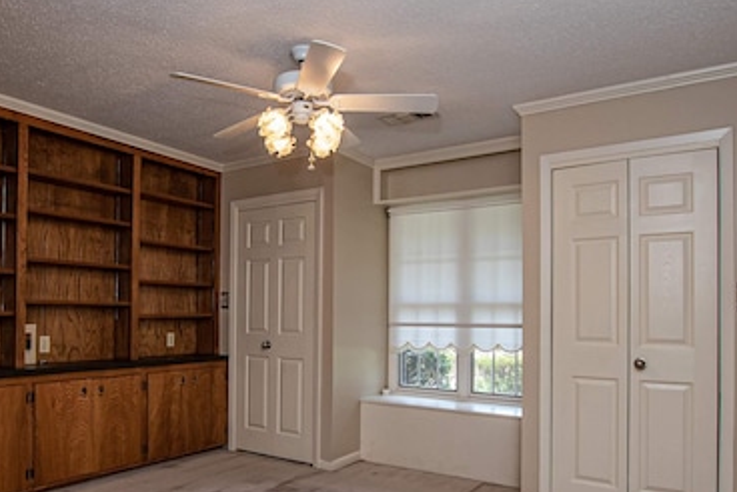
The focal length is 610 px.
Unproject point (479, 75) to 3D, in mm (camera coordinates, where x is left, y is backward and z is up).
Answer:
(-579, -3460, 904)

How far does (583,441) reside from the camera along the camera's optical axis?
359 cm

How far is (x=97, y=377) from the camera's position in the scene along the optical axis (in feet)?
12.8

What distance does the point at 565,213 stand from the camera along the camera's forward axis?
376 cm

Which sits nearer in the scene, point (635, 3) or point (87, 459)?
point (635, 3)

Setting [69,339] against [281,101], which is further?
[69,339]

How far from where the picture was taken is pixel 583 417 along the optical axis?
3605 mm

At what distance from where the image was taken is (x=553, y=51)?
3194mm

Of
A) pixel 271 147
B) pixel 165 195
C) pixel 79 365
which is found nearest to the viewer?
pixel 271 147

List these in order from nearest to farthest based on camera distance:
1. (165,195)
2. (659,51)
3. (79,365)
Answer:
(659,51) < (79,365) < (165,195)

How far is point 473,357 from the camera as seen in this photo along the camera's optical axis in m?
4.87

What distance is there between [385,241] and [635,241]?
2.26 meters

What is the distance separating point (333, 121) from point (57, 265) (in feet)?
8.43

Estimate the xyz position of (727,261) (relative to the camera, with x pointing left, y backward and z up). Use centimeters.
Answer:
(-182, -331, -9)

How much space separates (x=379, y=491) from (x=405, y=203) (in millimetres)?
2337

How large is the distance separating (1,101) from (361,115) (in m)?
2.25

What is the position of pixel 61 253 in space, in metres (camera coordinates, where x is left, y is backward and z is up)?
(2.23, -4.23, -0.05)

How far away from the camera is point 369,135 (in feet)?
14.7

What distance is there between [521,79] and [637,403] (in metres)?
1.90

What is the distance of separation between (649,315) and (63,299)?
374 cm

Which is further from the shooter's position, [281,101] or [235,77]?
[235,77]

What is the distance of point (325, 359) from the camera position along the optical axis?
180 inches

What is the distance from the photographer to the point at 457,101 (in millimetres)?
3827
